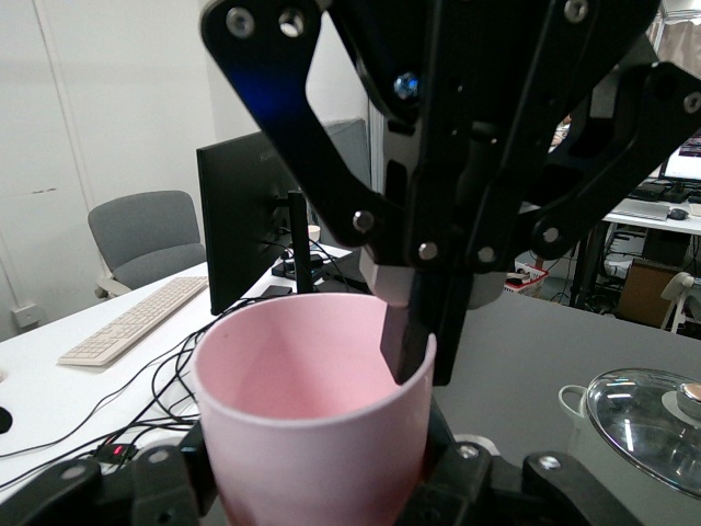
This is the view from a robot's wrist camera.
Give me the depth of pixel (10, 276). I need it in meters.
Close to 1.911 meters.
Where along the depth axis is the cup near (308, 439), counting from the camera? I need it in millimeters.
Looks like 90 millimeters.
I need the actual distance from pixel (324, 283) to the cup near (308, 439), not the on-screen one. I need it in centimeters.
roughly 107.7 centimeters
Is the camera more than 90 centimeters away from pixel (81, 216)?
Yes.
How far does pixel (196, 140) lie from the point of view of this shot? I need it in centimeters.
It's about 252.6 centimeters away.
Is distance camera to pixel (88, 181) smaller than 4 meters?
Yes.
